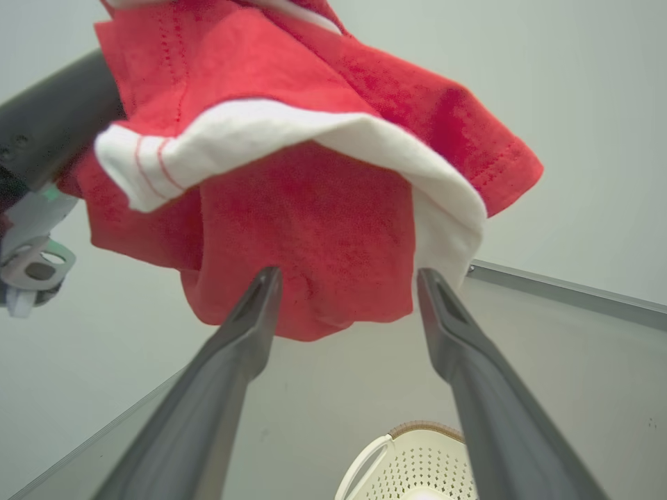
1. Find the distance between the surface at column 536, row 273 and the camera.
82.1 centimeters.
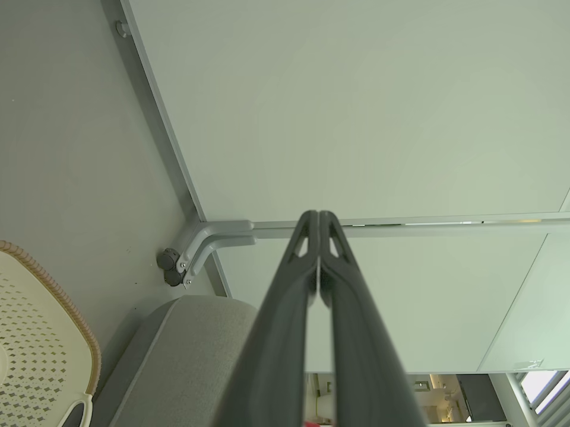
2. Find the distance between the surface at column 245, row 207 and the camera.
95.1 centimeters.
